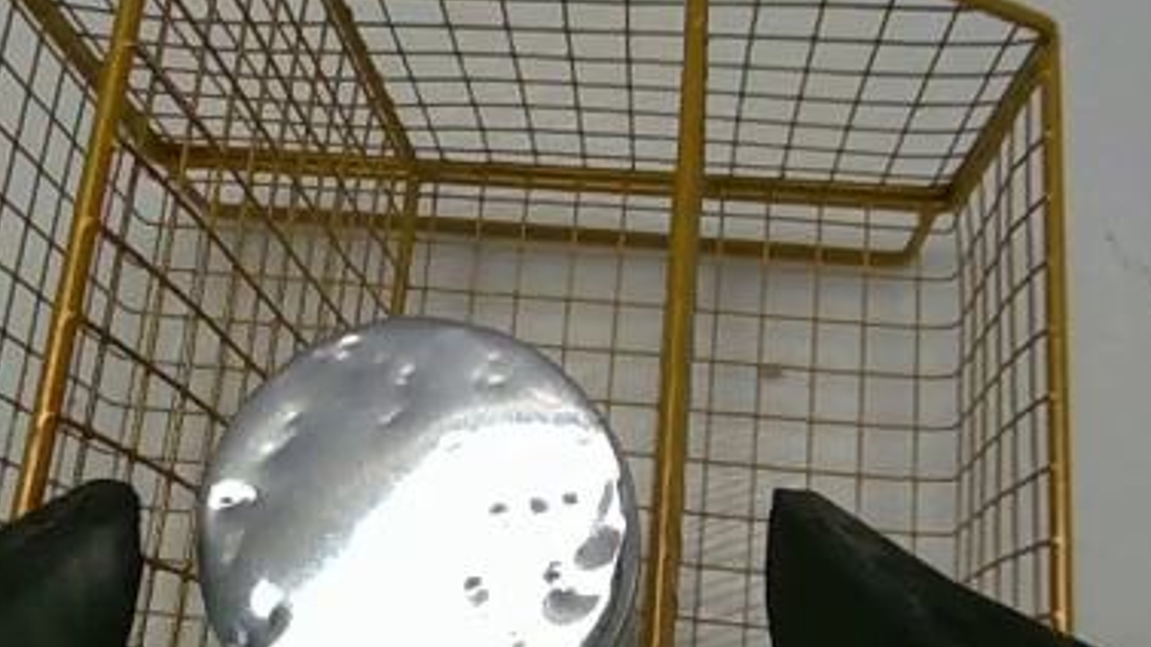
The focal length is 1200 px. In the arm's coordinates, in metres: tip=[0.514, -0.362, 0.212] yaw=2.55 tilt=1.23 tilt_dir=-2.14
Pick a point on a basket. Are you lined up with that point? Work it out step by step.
Basket: at (47, 28)
Spot straight below the gripper: (450, 518)
Gap right in the picture ~ -0.105 m
Gap up in the picture ~ 0.134 m
Picture right, in the arm's axes = (cos(yaw), sin(yaw)) = (cos(2.55), sin(2.55)) = (-0.830, 0.558)
Picture up, in the arm's axes = (-sin(yaw), cos(yaw)) = (-0.558, -0.830)
Move = gap right * picture right + gap up * picture up = -0.105 * (-0.830, 0.558) + 0.134 * (-0.558, -0.830) = (0.012, -0.170) m
New position = tip + move = (0.514, -0.362) + (0.012, -0.170) = (0.526, -0.532) m
Distance to move = sqrt(0.012**2 + (-0.170)**2) = 0.170 m
Lined up (within 0.02 m)? 0.170 >= 0.02, so no
